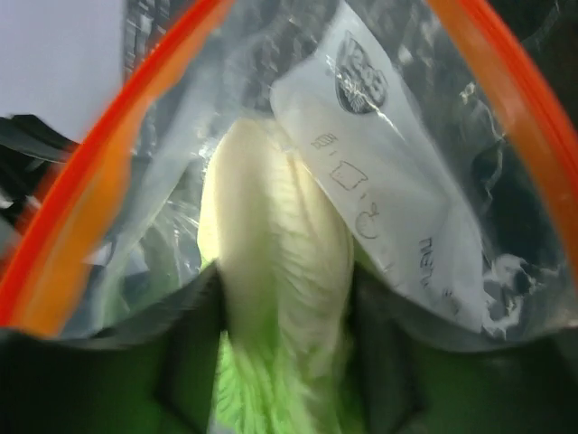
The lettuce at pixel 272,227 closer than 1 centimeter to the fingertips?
no
